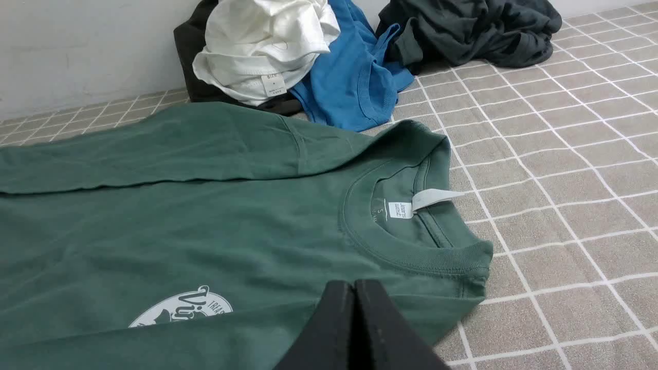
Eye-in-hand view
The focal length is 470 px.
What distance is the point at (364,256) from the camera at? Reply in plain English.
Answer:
It's about 36.1 cm away.
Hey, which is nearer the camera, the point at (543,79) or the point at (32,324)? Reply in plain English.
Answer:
I'd say the point at (32,324).
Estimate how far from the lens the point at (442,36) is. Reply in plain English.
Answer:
The camera is 63.8 cm from the point at (442,36).
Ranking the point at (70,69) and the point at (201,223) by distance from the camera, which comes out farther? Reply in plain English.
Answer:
Probably the point at (70,69).
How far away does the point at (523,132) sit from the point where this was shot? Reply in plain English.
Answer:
Roughly 47.6 cm.
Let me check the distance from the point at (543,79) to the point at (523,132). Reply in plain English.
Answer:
It's about 14.0 cm.
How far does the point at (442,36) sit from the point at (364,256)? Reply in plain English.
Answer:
Just about 40.1 cm.
